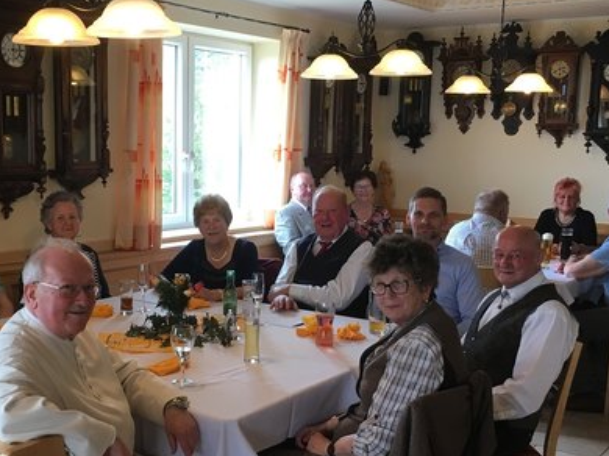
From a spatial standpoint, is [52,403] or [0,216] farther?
[0,216]

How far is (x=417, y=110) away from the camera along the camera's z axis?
724 cm

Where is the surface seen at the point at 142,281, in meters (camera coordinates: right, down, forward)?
(-0.69, 0.23, 3.40)

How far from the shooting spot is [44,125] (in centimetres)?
440

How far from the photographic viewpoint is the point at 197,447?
2.26m

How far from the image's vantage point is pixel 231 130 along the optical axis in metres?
6.28

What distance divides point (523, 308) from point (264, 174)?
3815 millimetres

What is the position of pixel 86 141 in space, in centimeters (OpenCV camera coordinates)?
(-126, -50, 462)

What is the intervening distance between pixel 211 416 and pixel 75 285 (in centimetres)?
53

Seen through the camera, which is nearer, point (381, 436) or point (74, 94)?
point (381, 436)

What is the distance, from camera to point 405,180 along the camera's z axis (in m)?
7.43

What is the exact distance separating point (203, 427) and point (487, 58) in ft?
17.6

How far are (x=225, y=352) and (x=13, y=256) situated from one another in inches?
77.2

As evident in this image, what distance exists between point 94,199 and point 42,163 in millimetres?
536

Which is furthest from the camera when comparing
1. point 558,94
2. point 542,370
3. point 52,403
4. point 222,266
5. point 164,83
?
point 558,94

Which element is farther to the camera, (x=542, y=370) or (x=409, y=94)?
(x=409, y=94)

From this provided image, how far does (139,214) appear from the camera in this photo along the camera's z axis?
16.3 ft

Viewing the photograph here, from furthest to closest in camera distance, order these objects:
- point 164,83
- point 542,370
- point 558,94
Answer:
point 558,94 → point 164,83 → point 542,370

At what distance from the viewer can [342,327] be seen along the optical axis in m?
3.21

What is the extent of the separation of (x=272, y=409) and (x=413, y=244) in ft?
2.04

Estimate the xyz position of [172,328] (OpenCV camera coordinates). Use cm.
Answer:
(-48, 37, 294)

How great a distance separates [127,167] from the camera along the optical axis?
16.2ft

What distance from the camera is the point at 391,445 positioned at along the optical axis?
2086mm
